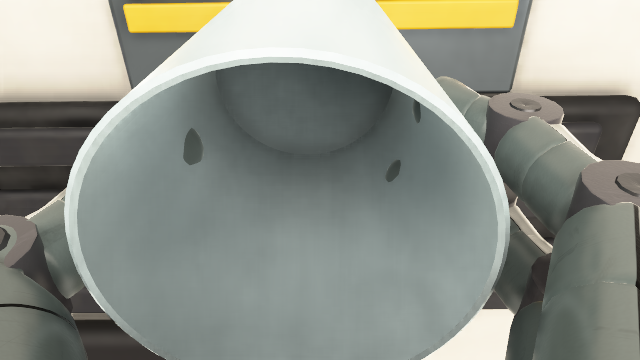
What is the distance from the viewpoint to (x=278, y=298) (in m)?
0.108

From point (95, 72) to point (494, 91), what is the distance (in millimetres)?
251

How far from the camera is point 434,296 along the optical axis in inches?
3.50

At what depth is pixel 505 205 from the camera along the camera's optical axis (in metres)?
0.065

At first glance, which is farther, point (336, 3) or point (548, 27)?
point (548, 27)

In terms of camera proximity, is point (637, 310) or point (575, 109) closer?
point (637, 310)

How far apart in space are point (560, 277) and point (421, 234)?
42 millimetres

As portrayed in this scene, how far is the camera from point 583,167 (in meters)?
0.078

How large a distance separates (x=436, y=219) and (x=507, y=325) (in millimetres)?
368

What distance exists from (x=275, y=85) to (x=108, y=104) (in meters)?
0.172

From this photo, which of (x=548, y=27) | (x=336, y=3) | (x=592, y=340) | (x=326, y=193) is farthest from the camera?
(x=548, y=27)

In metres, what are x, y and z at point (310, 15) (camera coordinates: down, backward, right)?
(-0.027, -0.072, -0.002)

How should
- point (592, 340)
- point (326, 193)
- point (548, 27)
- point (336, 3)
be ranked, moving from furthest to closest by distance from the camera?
point (548, 27), point (326, 193), point (336, 3), point (592, 340)

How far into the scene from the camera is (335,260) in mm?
117

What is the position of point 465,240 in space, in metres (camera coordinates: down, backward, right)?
(0.011, -0.084, 0.028)

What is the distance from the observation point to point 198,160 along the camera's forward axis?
0.405ft

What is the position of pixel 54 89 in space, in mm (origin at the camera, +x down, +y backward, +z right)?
(-58, -285, -171)

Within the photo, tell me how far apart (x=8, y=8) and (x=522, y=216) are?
29.6 cm

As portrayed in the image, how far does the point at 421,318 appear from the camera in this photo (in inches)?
3.50

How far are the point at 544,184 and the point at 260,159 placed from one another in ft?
0.312

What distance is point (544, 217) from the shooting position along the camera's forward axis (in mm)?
83

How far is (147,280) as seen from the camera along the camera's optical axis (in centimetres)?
8.8

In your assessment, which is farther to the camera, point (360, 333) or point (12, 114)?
point (12, 114)
